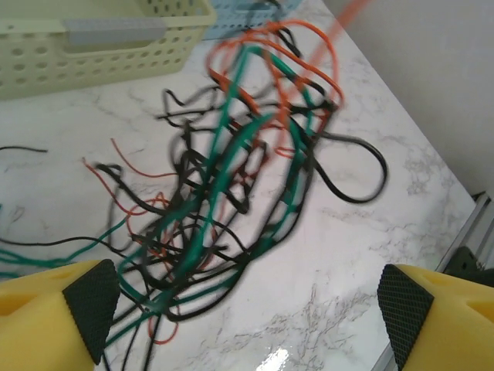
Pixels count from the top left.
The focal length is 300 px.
Question: Would the left arm have the shorter reach to the pale green basket at <60, 44>, if arms stood at the photo's left and right edges?
Answer: yes

Question: Where, right or left, would the pale green basket at <60, 44> be in a left-right mirrored copy of the picture?
Answer: right

